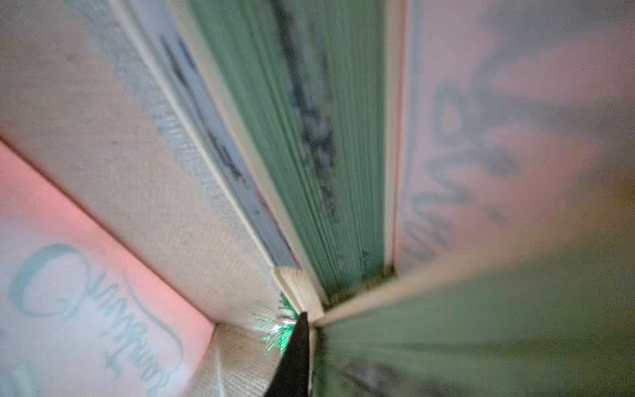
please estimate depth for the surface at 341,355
0.117 m.
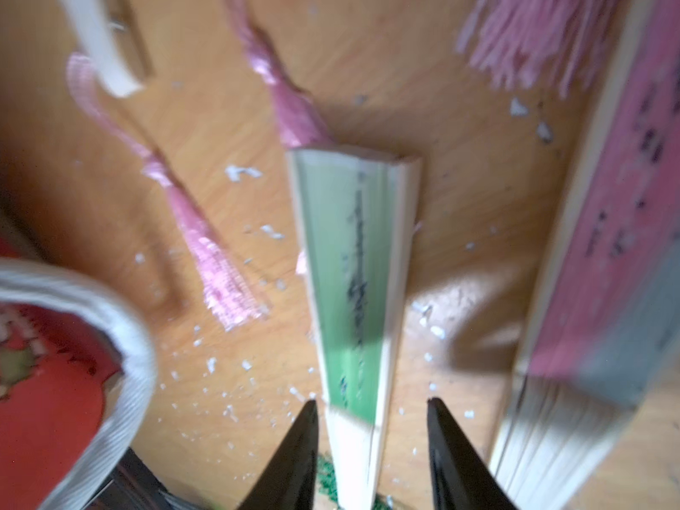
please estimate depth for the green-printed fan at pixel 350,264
0.093 m.
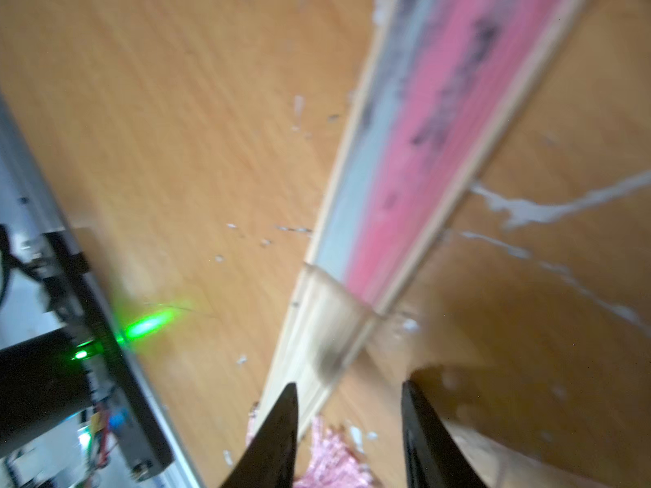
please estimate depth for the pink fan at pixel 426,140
0.076 m.
